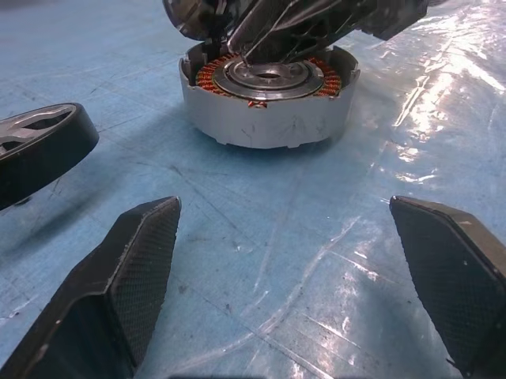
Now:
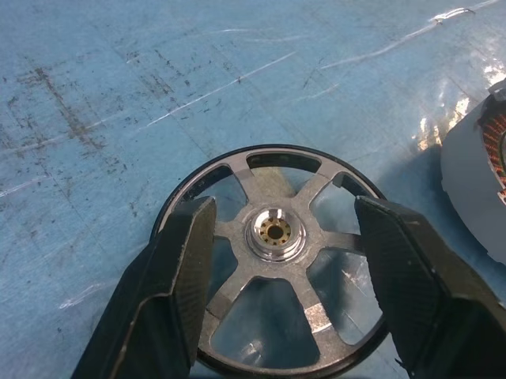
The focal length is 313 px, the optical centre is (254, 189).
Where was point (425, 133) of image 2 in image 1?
hidden
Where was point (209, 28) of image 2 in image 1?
[17, 77]
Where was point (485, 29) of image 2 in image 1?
hidden
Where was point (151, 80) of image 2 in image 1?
out of view
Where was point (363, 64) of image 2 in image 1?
[150, 71]
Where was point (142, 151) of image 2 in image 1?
out of view
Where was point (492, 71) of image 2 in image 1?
hidden
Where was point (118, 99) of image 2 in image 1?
out of view
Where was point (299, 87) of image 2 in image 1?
[87, 93]
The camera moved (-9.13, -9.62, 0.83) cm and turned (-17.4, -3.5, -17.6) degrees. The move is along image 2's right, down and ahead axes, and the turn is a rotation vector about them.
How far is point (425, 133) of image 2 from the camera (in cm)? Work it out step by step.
Match in image 1: hidden, so can't triangulate
Estimated depth ≈ 17.0 cm
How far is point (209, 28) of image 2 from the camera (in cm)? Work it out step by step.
Match in image 1: (17, 77)
Lens distortion: small
With the camera's turn undone = (17, 77) rotated by (17.4, 3.5, 17.6) degrees = (66, -120)
Shift in y = -120 - 28 = -148 px
Pixels from centre = -120 - 189 = -309 px
Depth = (focal length × move down - pixels from centre × move ahead) / shift = (313 × (-9.62) - (-309) × 0.83) / (-148) = (-3011.06 - (-256.47)) / (-148) = -2754.59 / (-148) = 18.6 cm
